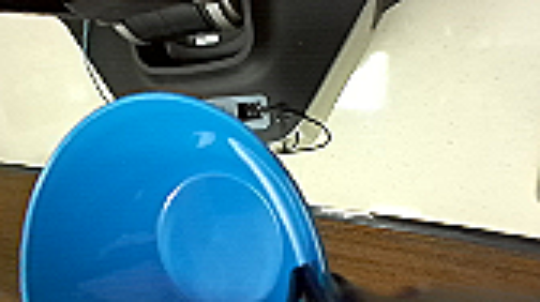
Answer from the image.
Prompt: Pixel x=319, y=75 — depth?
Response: around 38.6 cm

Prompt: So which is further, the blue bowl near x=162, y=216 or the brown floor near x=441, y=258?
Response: the brown floor

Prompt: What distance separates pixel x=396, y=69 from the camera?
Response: around 65.5 cm

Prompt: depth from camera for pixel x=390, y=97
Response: around 68.0 cm

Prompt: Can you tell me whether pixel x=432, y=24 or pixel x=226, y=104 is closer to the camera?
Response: pixel x=226, y=104

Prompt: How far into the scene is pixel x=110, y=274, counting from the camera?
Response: around 19.0 cm

